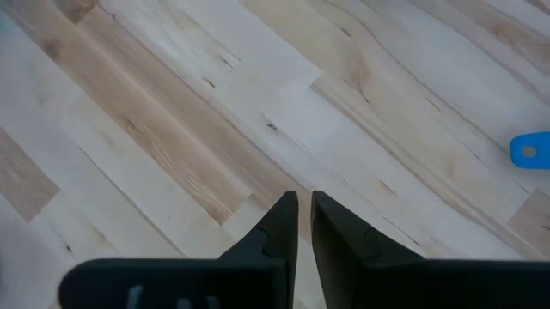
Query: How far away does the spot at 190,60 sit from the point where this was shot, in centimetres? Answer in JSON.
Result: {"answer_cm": 28.3}
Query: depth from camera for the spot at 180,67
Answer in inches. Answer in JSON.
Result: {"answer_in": 11.1}
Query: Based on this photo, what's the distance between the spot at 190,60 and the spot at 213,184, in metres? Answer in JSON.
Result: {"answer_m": 0.129}
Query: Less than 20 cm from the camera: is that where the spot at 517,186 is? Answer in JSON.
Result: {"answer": false}
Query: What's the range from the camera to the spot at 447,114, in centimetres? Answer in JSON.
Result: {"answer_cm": 25.8}
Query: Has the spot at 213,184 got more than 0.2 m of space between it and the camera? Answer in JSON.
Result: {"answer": true}
